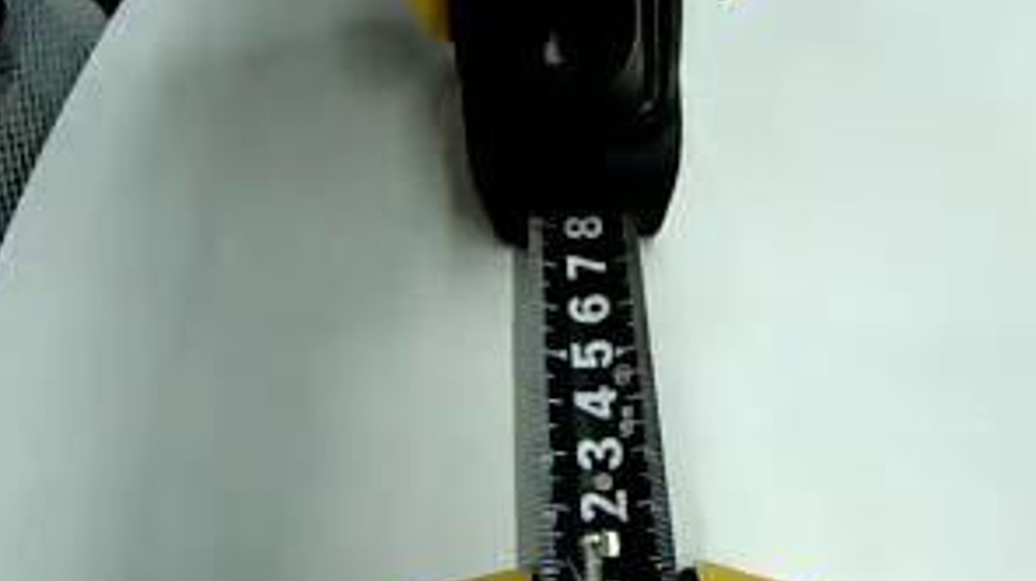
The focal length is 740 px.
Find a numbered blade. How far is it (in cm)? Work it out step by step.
Pixel: (593, 414)
Edges: (526, 428), (655, 417)
Size in pixels = sqrt((655 - 526)**2 + (428 - 417)**2) = 129 px
True size ~ 2.4 cm
Distance from the camera = focal length * true size / size in pixels = 740 * 2.4 / 129 = 13.8 cm
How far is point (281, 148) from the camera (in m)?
0.19
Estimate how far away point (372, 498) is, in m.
0.13
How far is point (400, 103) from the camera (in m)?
0.20
